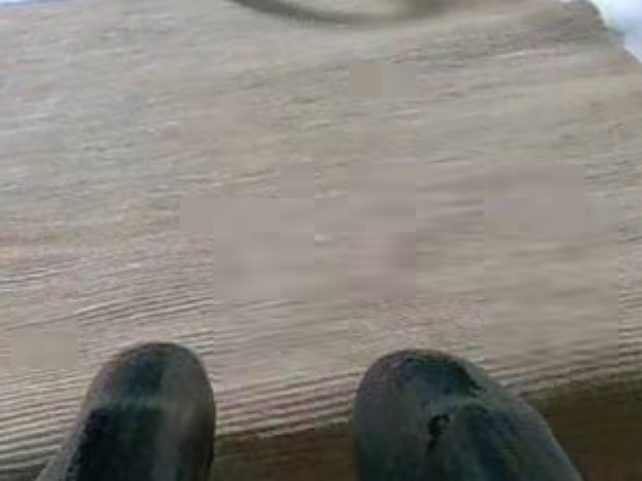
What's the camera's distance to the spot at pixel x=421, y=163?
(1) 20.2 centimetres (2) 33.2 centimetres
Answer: (1) 20.2 centimetres
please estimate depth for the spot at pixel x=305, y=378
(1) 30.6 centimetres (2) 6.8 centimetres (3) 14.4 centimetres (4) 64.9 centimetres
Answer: (3) 14.4 centimetres
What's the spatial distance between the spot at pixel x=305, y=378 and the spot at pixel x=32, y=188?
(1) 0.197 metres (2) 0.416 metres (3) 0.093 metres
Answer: (3) 0.093 metres
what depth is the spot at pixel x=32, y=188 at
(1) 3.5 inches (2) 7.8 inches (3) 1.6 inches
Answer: (2) 7.8 inches
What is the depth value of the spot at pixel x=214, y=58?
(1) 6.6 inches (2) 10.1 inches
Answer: (2) 10.1 inches
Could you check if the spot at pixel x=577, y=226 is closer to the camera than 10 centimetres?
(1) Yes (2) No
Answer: (2) No
